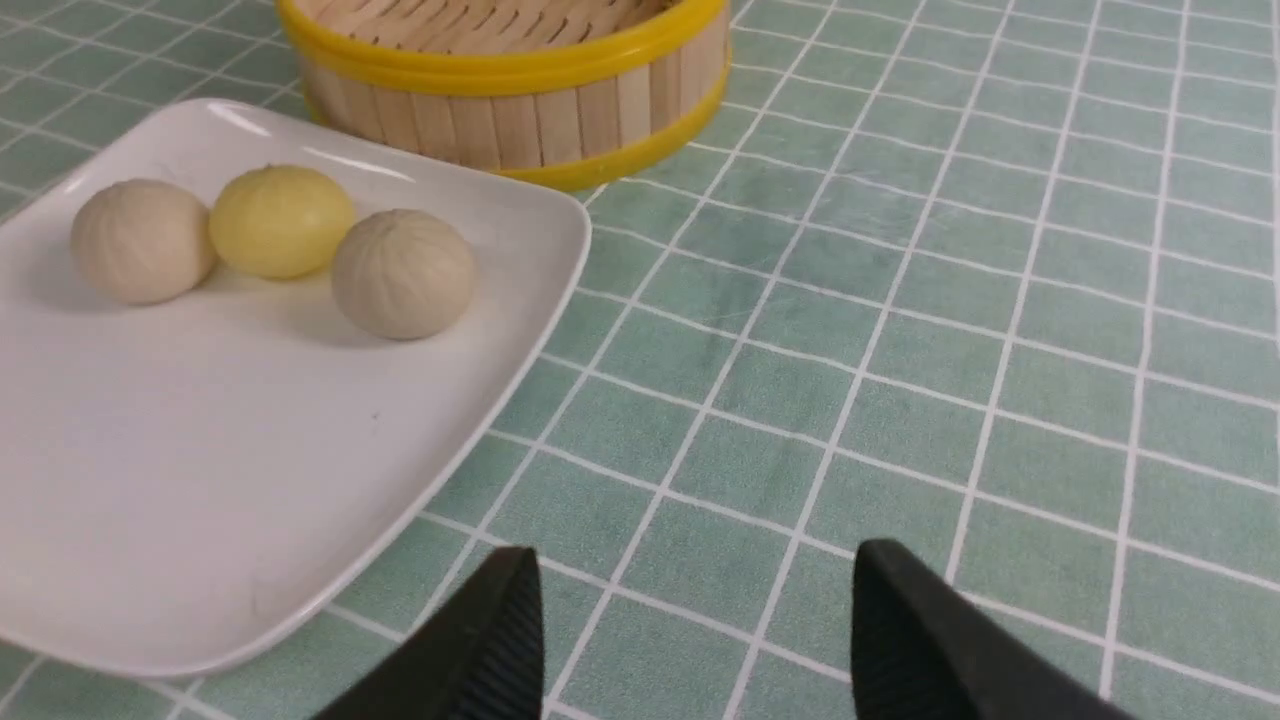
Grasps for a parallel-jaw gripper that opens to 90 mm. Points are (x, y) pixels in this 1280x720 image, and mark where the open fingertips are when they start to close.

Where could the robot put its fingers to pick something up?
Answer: [[321, 303], [495, 290]]

